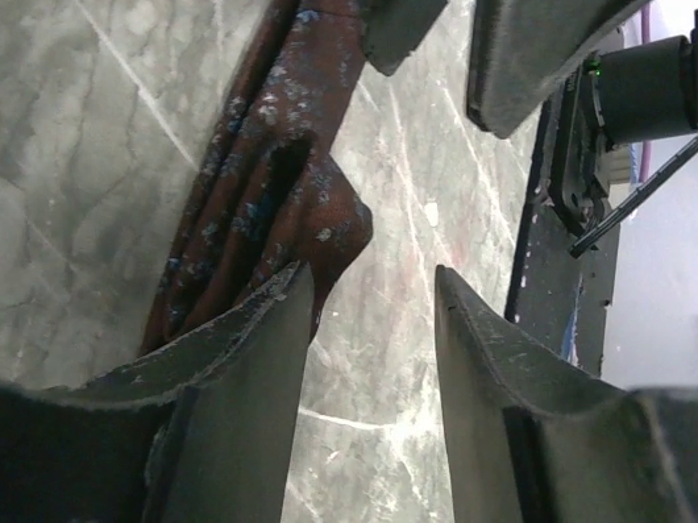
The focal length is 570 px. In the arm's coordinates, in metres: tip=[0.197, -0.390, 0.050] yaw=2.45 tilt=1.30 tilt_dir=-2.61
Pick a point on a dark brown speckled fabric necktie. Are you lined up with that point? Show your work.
Dark brown speckled fabric necktie: at (274, 214)
Spot straight below the gripper: (278, 285)
Gap right in the image ≈ -0.015 m
Gap up in the image ≈ 0.018 m
Image right, in the arm's axes = (cos(yaw), sin(yaw)) = (cos(2.45), sin(2.45)) = (-0.770, 0.638)
Image up, in the arm's axes = (-sin(yaw), cos(yaw)) = (-0.638, -0.770)
Move = gap right · image right + gap up · image up = -0.015 · (-0.770, 0.638) + 0.018 · (-0.638, -0.770) = (0.000, -0.023) m
Target = tip + move = (0.197, -0.390) + (0.000, -0.023) = (0.197, -0.413) m
Length of the move = √(0.000² + (-0.023)²) = 0.023 m
Lined up (within 0.02 m)? 0.023 ≥ 0.02, so no
